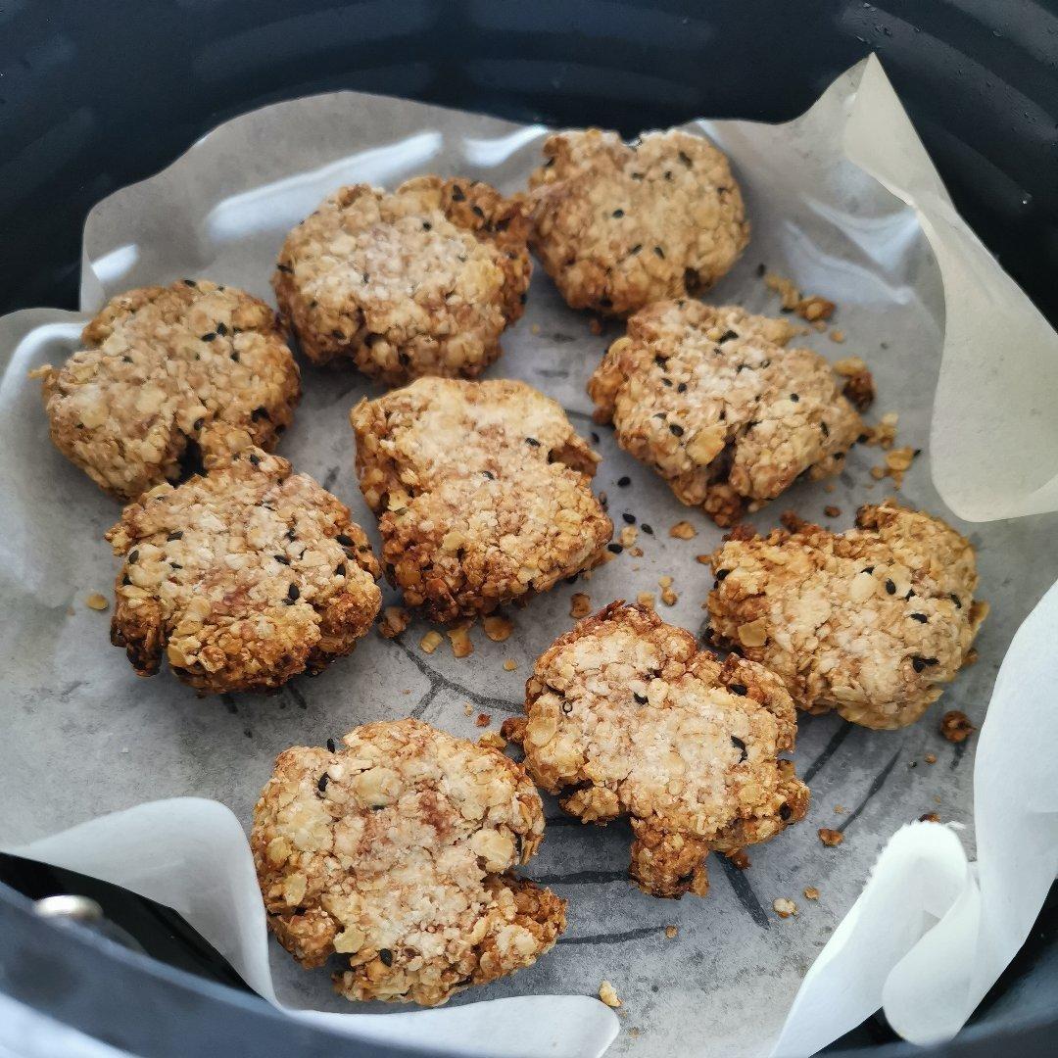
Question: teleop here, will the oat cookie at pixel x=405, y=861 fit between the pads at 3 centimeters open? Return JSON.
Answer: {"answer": false}

